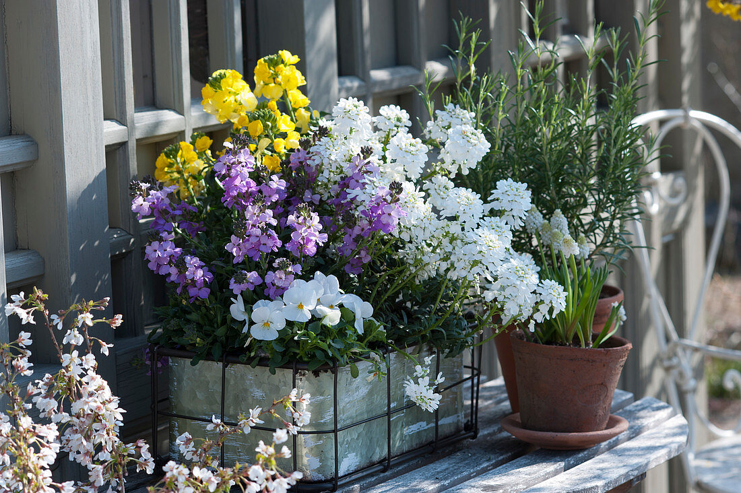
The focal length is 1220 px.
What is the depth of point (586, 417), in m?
1.331
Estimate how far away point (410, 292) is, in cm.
128.1
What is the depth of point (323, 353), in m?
1.170
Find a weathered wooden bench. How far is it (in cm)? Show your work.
Position in the image: (535, 463)
Edge pixels: (135, 489), (687, 432)
Span in the image = sqrt((687 - 135)^2 + (489 - 432)^2) = 555 px
Actual span: about 60.0 cm
Depth = focal length * actual span / span in the image = 1220 * 60.0 / 555 = 131.9 cm
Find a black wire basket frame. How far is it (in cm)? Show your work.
Position in the image: (336, 429)
Edge pixels: (152, 403), (476, 427)
Span in the image = sqrt((476 - 152)^2 + (427 - 403)^2) = 325 px
Actual span: about 34.4 cm
Depth = focal length * actual span / span in the image = 1220 * 34.4 / 325 = 129.1 cm
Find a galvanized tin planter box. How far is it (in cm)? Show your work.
Position in the image: (335, 411)
Edge pixels: (160, 405), (475, 420)
Span in the image = sqrt((475 - 160)^2 + (420 - 405)^2) = 315 px
Actual span: about 32.0 cm
Depth = focal length * actual span / span in the image = 1220 * 32.0 / 315 = 123.9 cm
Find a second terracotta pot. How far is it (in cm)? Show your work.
Position in the image: (567, 384)
Edge pixels: (518, 390), (619, 376)
Span in the image = sqrt((619 - 518)^2 + (390 - 376)^2) = 102 px
Actual span: about 11.1 cm
Depth = focal length * actual span / span in the image = 1220 * 11.1 / 102 = 132.8 cm
